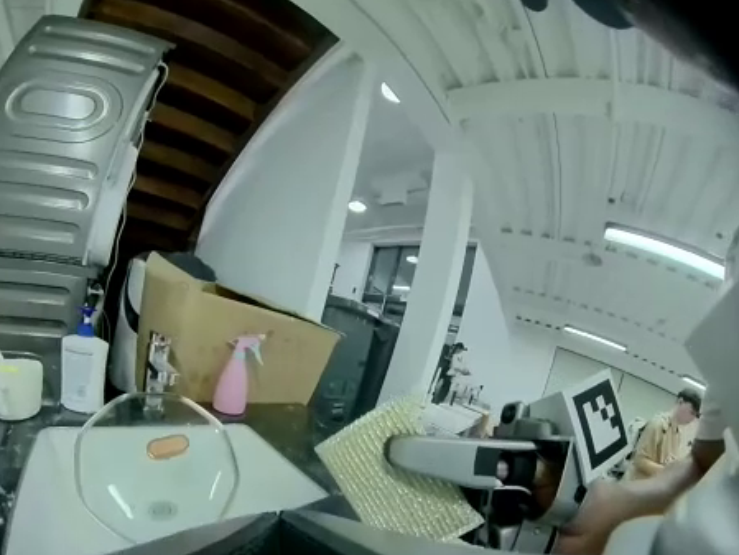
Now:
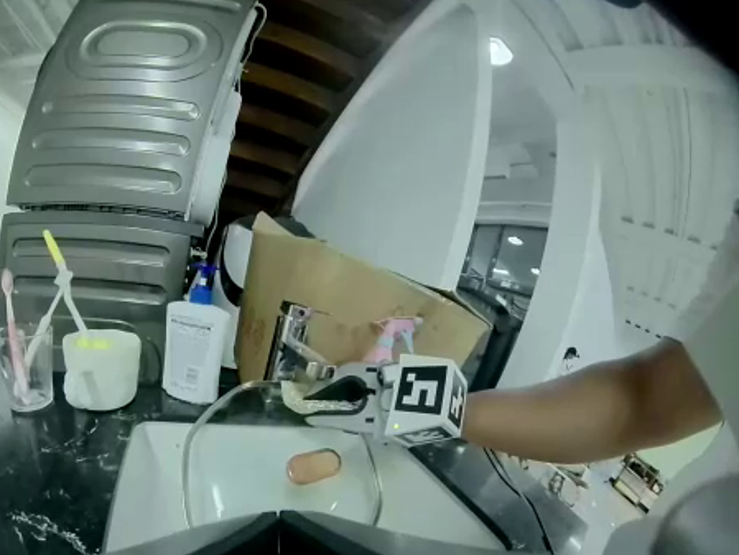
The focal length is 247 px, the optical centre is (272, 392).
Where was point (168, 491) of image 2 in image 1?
[66, 477]
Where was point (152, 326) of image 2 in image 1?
[54, 355]
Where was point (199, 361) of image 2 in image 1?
[86, 380]
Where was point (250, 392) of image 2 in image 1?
[131, 401]
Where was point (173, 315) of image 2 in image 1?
[67, 346]
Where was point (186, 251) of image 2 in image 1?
[84, 290]
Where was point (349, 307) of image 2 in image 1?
[206, 331]
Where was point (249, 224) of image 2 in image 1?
[145, 261]
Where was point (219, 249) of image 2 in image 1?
[124, 281]
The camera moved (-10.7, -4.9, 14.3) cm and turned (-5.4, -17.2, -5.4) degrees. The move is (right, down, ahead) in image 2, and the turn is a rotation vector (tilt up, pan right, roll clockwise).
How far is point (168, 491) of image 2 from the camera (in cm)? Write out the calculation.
In image 1: (66, 477)
Lens distortion: too large to triangulate
Depth by eye ≈ 29.6 cm
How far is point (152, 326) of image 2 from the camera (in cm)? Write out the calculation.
In image 1: (54, 355)
Lens distortion: too large to triangulate
Depth by eye ≈ 59.8 cm
